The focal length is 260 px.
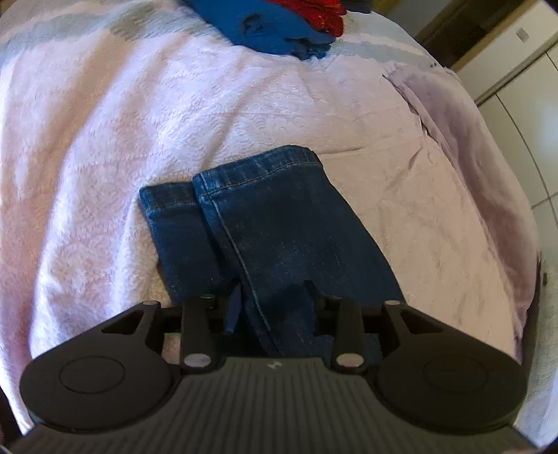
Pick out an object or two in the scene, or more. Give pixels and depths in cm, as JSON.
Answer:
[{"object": "pink fleece blanket", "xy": [139, 122], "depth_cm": 15.7}, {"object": "blue garment", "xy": [264, 27], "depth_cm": 24.2}]

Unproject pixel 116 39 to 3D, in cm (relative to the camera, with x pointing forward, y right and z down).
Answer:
(15.2, -14.5, -16.8)

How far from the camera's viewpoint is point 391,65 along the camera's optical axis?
0.460m

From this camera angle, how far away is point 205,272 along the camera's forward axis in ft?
0.473

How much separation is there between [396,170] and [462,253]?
0.560ft

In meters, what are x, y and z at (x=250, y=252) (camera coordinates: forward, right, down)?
(0.153, -0.016, 0.015)

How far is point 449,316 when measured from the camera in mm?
260

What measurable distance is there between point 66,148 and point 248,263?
0.143 meters

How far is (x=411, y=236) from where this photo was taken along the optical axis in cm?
27.7

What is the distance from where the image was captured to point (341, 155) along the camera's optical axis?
0.270 m

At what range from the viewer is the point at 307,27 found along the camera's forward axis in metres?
0.260

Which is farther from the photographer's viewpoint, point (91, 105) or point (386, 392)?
point (91, 105)

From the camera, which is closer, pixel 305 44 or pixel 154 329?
pixel 154 329

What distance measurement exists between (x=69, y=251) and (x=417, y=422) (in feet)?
0.545

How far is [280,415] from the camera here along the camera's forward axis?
0.140 ft

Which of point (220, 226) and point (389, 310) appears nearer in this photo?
point (389, 310)

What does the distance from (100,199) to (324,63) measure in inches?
14.50

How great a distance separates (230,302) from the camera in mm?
103
